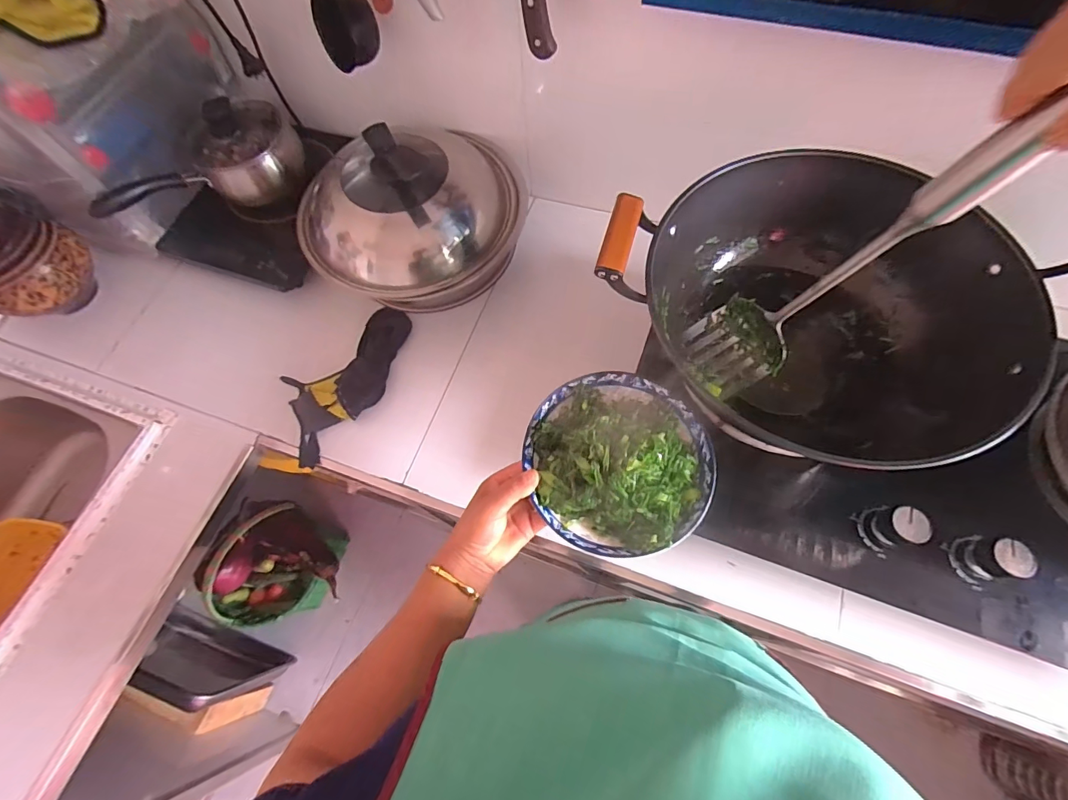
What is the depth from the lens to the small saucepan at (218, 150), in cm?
76.7
